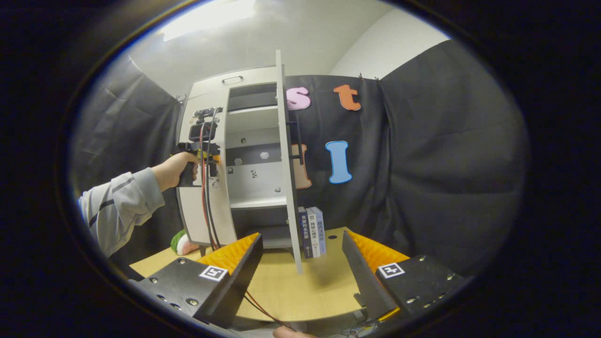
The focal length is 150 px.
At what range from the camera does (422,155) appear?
644 mm

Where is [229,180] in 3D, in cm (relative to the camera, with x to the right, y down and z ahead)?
(-42.9, 5.3, 82.3)

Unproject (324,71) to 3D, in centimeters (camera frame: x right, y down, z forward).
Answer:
(40.8, -203.3, 207.3)

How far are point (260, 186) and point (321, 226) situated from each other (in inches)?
16.66

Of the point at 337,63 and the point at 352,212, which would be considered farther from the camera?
the point at 337,63

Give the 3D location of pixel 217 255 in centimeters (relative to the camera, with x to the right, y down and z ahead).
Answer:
(-6.8, 7.6, 9.1)

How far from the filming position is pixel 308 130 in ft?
2.998

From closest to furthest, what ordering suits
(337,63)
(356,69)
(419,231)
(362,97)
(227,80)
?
(227,80) < (419,231) < (362,97) < (356,69) < (337,63)

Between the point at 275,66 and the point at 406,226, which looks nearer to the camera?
the point at 275,66

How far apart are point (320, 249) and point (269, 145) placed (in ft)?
2.263

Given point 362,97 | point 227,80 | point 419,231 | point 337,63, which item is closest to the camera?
point 227,80

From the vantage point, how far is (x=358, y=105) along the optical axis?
2.959 feet

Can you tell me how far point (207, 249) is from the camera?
0.528 meters

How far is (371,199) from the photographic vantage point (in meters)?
0.953

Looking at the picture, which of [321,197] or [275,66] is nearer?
[275,66]

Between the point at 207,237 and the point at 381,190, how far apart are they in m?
1.063

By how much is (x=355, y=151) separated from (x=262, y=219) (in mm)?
765

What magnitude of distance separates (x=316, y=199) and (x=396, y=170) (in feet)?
1.919

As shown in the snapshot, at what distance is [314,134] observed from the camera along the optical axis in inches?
36.02

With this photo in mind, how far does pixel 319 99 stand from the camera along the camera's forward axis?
3.021ft

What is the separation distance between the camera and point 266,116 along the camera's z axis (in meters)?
0.644

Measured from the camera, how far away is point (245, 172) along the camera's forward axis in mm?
834

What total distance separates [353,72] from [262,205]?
1855mm
